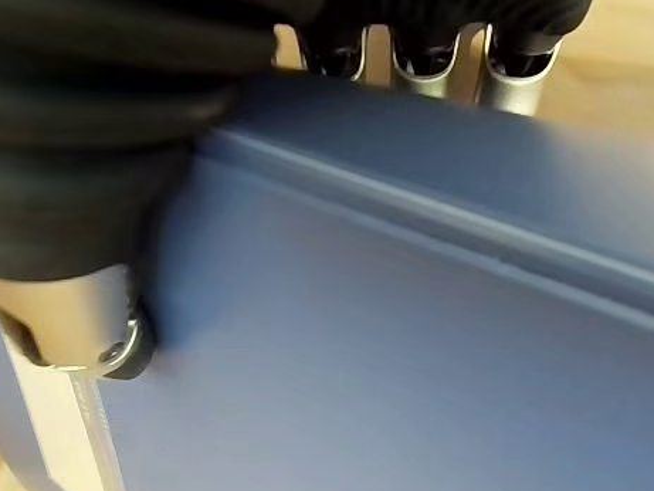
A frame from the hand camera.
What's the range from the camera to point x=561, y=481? about 6.3 centimeters
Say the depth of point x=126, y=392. about 10.9 centimeters
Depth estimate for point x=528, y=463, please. about 6.4 centimeters
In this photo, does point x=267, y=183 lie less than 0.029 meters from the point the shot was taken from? no
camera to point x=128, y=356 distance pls about 8.9 centimeters
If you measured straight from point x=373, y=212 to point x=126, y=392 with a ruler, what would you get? about 8.5 centimeters
